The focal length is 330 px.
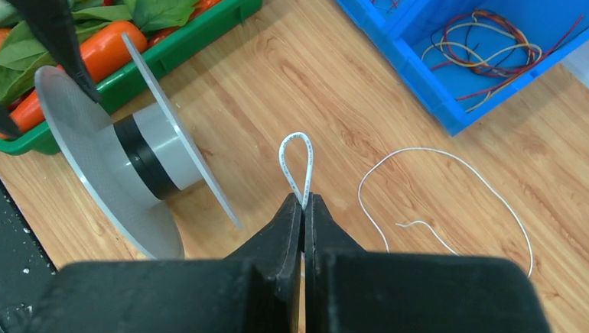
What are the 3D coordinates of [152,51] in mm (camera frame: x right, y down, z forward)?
(-161, -131, 373)

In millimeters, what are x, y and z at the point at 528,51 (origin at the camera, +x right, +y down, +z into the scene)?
(349, -172, 474)

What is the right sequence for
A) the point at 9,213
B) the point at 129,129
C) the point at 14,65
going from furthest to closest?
the point at 9,213, the point at 14,65, the point at 129,129

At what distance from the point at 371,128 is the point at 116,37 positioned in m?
0.318

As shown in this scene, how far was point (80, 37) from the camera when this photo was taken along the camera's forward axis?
362 millimetres

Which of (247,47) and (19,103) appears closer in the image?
(19,103)

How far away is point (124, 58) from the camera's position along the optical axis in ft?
1.191

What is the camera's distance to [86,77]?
20.4 centimetres

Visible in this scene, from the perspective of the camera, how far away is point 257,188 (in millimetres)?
403

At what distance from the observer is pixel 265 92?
0.438 metres

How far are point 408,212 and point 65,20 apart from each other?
37.7cm

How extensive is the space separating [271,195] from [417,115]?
0.745 feet

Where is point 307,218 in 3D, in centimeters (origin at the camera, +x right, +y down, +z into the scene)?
(0.4, 1.8, 11.2)

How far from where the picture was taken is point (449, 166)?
42.7cm

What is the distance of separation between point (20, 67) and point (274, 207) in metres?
0.308

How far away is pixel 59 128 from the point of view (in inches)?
8.04

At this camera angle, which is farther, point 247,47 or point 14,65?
point 247,47

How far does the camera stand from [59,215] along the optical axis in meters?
0.378

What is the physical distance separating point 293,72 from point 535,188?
1.182ft

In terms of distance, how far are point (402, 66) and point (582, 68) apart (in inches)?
12.58

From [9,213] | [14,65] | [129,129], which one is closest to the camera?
[129,129]

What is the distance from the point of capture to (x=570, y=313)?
386mm
